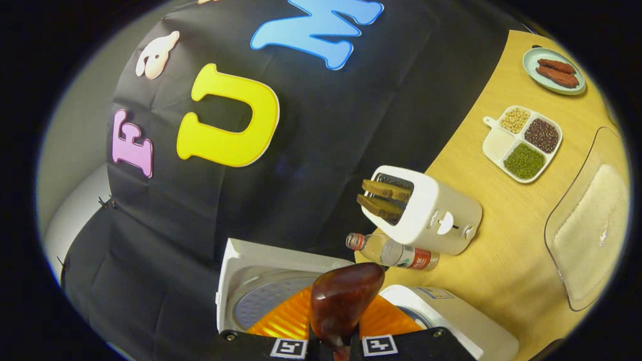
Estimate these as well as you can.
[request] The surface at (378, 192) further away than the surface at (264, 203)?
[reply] No
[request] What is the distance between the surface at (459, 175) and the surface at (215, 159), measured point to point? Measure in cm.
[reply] 67.3 cm
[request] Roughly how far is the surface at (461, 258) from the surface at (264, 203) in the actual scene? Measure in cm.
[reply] 57.3 cm
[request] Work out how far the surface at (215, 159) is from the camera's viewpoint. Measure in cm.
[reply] 56.8 cm
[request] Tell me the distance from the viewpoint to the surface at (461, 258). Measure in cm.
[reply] 28.1 cm
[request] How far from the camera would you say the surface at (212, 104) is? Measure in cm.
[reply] 49.7 cm
